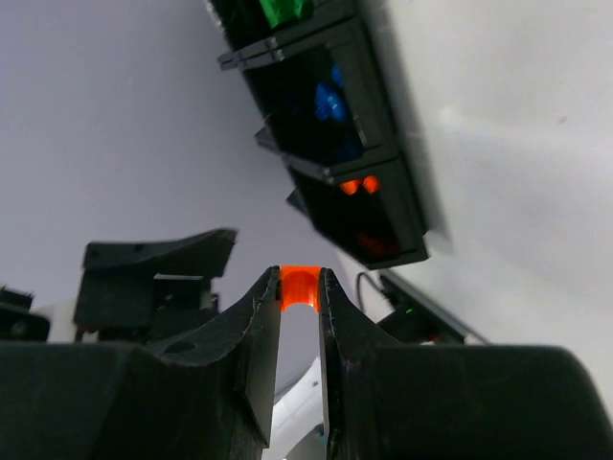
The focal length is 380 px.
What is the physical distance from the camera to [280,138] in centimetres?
46.1

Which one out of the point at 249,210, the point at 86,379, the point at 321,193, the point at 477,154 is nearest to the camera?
the point at 86,379

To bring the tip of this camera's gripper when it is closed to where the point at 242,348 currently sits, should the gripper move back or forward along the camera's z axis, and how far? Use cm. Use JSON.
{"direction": "back", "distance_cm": 7.7}

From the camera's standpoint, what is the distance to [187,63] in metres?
0.605

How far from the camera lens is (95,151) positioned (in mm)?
596

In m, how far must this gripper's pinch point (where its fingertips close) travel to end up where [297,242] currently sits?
0.645

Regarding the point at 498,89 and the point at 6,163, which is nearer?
the point at 498,89

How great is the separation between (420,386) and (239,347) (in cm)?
4.8

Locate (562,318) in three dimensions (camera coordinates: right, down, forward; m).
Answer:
(0.195, 0.071, 0.292)

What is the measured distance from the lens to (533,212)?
261 millimetres

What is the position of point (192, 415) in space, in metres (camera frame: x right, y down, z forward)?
(-0.016, 0.025, 0.050)

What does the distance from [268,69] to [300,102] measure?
5.3 centimetres

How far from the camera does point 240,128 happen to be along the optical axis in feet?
2.202

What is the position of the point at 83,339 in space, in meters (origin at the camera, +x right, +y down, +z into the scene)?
(-0.163, 0.079, 0.264)

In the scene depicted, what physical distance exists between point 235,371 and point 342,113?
0.383m

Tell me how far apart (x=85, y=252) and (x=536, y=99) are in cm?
31.3

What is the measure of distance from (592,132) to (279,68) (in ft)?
1.093

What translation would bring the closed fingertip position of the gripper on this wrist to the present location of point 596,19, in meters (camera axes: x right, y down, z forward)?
(0.132, -0.111, 0.017)

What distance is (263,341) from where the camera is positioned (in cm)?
9.0

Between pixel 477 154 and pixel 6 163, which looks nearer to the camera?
pixel 477 154

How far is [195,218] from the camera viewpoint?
27.23 inches

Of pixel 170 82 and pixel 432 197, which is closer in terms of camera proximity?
pixel 432 197

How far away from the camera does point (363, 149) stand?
0.350 metres

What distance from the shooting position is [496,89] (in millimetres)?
234

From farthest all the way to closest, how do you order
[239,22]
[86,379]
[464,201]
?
1. [239,22]
2. [464,201]
3. [86,379]

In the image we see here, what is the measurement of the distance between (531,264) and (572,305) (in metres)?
0.039

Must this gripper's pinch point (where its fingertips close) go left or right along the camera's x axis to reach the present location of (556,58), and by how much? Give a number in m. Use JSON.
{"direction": "right", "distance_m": 0.130}
